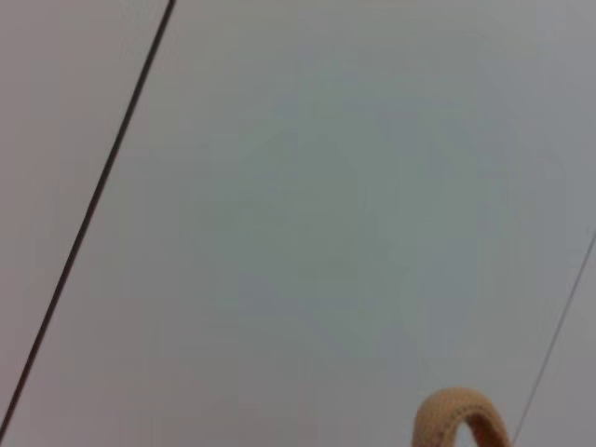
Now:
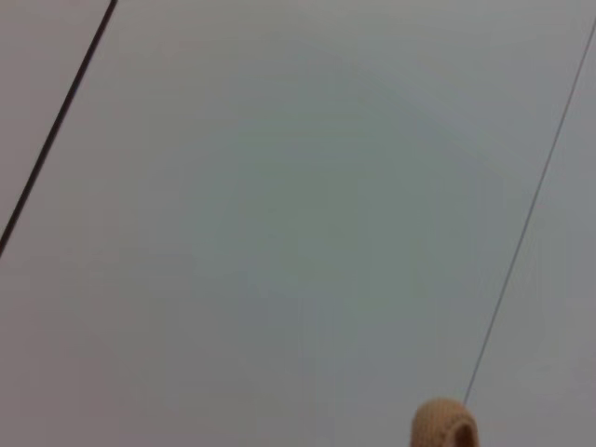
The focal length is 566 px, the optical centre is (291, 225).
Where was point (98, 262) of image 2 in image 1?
[189, 205]
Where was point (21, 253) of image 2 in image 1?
[120, 196]
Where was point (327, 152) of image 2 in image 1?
[410, 95]
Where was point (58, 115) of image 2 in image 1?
[149, 60]
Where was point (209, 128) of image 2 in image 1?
[293, 72]
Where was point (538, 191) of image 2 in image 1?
out of view
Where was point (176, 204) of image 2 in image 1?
[261, 149]
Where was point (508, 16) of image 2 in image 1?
out of view
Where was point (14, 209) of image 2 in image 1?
[112, 153]
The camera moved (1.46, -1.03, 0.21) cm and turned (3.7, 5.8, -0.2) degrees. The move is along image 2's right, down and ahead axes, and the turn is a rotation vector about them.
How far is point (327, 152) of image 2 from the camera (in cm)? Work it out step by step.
Same point in image 1: (410, 95)
Lens distortion: small
Corrected for the turn = (410, 95) rotated by (-3.7, -5.8, 0.2) degrees = (350, 135)
Disparity in x = 350 − 327 = 23 px
Pixels from centre = 350 − 291 = 59 px
Depth = (focal length × move right − pixels from centre × move ahead) / disparity = (566 × 1.46 − 59 × 0.21) / 23 = (826.36 − 12.39) / 23 = 813.97 / 23 = 35.4 cm
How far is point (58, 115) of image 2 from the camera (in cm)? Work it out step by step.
Same point in image 1: (149, 60)
Lens distortion: small
Corrected for the turn = (149, 60) rotated by (-3.7, -5.8, 0.2) degrees = (90, 94)
Disparity in x = 90 − 58 = 32 px
Pixels from centre = 90 − 291 = -201 px
Depth = (focal length × move right − pixels from centre × move ahead) / disparity = (566 × 1.46 − (-201) × 0.21) / 32 = (826.36 − (-42.21)) / 32 = 868.57 / 32 = 27.1 cm
